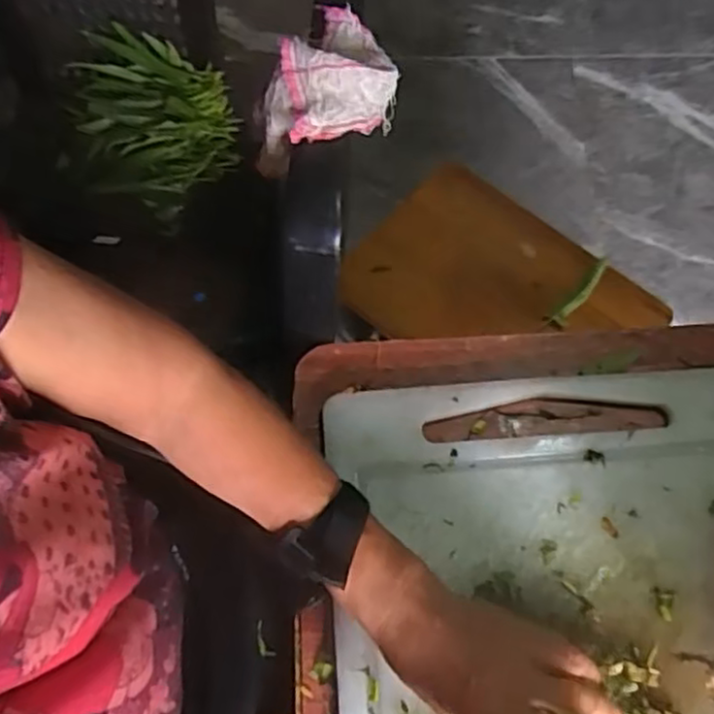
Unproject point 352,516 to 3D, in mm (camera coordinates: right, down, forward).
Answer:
(-3, 97, 422)

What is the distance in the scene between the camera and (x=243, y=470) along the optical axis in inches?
16.15

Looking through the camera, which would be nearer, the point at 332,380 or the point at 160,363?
the point at 160,363

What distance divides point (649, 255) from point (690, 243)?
0.224ft

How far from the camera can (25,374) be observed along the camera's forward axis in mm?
326

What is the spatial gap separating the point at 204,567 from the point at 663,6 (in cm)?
126.6

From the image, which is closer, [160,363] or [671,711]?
[160,363]

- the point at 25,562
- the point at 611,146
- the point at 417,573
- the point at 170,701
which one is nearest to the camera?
the point at 25,562

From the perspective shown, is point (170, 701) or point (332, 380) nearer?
point (170, 701)

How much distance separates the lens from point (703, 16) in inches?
48.79

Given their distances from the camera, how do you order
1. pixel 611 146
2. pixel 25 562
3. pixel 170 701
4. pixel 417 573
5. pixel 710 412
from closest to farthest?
pixel 25 562, pixel 170 701, pixel 417 573, pixel 710 412, pixel 611 146

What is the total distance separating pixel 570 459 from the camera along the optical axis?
518mm

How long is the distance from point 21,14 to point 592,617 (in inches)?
29.89

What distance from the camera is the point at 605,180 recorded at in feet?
3.759

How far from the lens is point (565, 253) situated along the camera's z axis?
831 mm

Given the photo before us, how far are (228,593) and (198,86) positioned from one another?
47.3 cm

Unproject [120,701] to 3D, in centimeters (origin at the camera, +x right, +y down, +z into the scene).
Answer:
(-11.4, 16.7, 33.7)

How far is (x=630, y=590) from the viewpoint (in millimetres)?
481

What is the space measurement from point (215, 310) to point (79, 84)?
288 millimetres

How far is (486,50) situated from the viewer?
1243 millimetres

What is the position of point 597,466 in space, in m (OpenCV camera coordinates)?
(0.178, 0.081, 0.515)

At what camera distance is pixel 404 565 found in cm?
43.1

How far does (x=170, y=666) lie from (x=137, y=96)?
53.4cm
